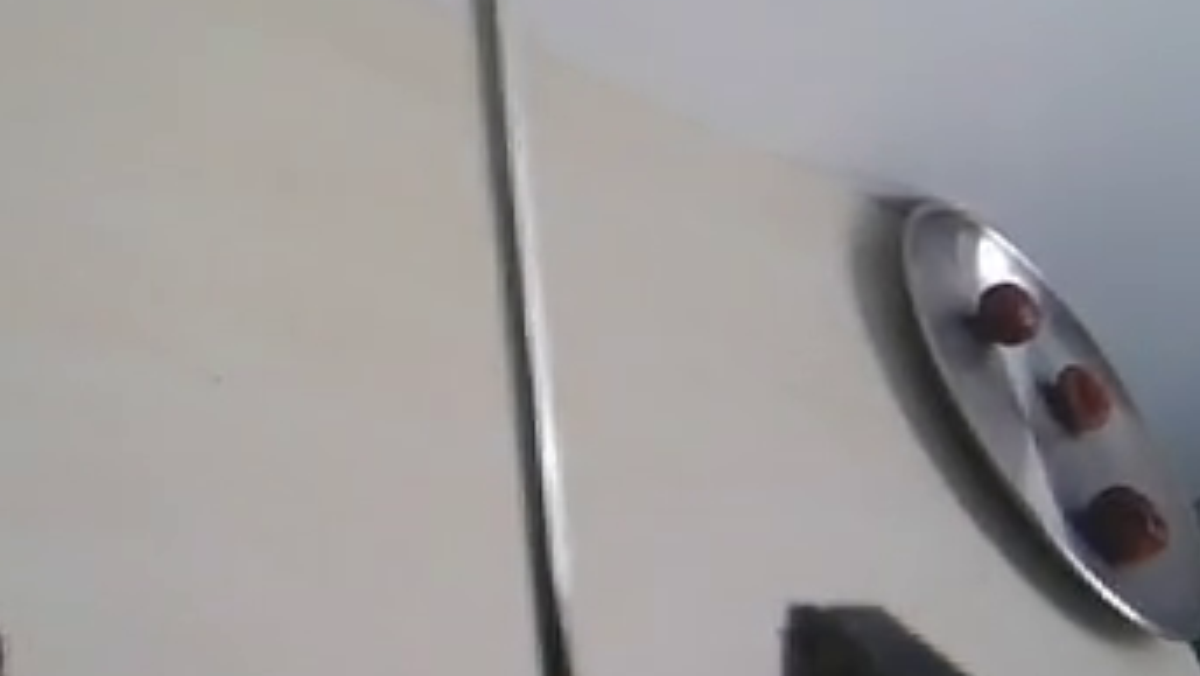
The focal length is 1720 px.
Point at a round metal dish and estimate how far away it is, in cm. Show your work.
Pixel: (1047, 467)
Edges: (913, 210), (1196, 636)
Size in the image = sqrt((1196 - 913)^2 + (636 - 210)^2) = 511 px
Actual size ≈ 21.2 cm
Depth = focal length * actual size / size in the image = 1720 * 21.2 / 511 = 71.4 cm
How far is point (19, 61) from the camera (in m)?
0.40
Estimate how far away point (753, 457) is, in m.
0.56
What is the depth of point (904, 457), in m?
0.64
